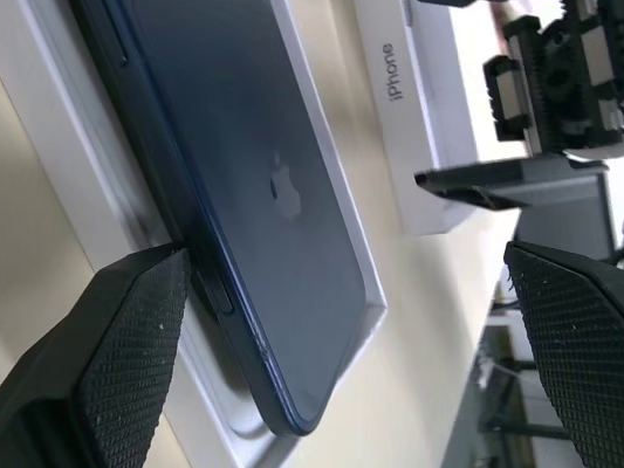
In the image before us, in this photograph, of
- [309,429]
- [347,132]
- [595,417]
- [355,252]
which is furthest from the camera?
[347,132]

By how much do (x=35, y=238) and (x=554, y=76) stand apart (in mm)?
186

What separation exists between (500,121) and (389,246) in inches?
3.48

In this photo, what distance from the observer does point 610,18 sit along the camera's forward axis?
15.4 centimetres

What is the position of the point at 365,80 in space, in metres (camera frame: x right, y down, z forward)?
(0.030, -0.086, 0.253)

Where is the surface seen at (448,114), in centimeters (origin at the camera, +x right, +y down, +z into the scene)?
(9.6, -8.4, 31.7)

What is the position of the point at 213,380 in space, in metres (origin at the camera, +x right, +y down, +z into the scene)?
(-0.026, 0.040, 0.125)

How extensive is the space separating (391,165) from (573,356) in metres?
0.197

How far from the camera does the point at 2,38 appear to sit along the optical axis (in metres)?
0.095

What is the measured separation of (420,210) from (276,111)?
149 mm

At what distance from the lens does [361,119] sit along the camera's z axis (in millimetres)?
245

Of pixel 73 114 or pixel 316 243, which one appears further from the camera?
pixel 316 243

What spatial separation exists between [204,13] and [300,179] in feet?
0.183

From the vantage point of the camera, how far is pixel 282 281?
124mm

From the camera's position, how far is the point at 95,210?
0.103 meters

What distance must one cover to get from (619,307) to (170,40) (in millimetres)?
102

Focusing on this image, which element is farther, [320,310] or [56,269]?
[320,310]

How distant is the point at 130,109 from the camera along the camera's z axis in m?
0.101

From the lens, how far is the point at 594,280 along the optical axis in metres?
0.074

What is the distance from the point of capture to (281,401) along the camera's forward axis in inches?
4.61

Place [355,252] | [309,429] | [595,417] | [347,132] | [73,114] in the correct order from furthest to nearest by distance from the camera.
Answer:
[347,132] → [355,252] → [309,429] → [73,114] → [595,417]

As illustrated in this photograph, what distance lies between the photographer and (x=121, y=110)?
0.103 metres

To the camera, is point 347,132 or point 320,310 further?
point 347,132
